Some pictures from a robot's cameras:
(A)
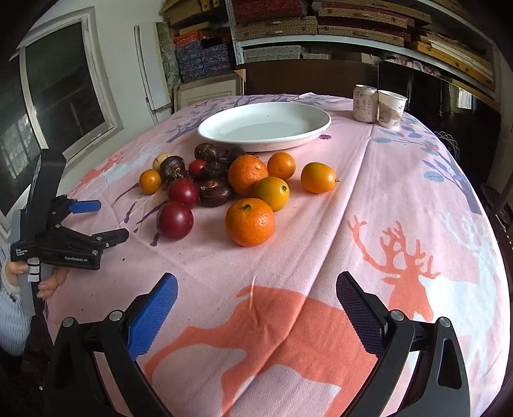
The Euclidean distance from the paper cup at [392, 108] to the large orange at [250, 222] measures 41.3 cm.
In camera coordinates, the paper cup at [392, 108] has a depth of 30.7 cm.
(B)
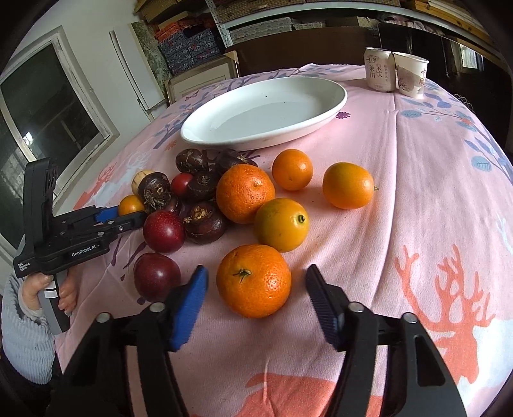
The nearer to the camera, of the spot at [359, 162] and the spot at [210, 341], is the spot at [210, 341].
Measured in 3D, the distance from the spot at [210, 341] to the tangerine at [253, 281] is 5.8 cm.
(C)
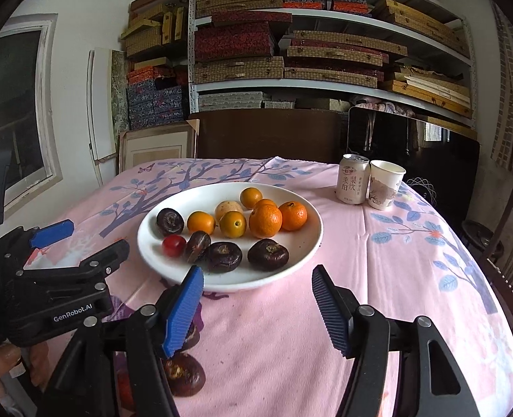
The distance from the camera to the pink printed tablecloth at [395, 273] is 21.7 cm.
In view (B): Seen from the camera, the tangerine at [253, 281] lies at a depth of 9.6 cm.
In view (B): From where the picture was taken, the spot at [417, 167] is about 14.1 cm away.
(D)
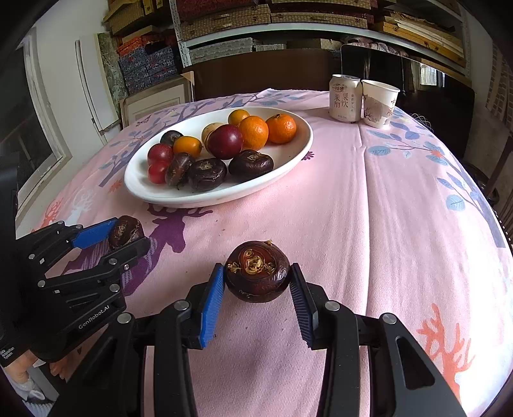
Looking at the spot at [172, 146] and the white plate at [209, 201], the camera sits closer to the white plate at [209, 201].
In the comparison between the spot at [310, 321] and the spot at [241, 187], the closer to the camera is the spot at [310, 321].
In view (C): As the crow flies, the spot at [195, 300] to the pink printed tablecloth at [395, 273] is 24.2 cm.
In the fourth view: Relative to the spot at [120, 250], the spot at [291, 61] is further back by 67.7 cm.
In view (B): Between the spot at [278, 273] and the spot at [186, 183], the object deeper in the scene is the spot at [186, 183].
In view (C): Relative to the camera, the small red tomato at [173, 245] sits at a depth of 24.3 cm.
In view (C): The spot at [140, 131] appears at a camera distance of 122.7 cm.
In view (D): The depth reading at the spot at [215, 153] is 20.4 cm.
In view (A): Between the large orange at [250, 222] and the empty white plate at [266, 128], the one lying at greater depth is the empty white plate.
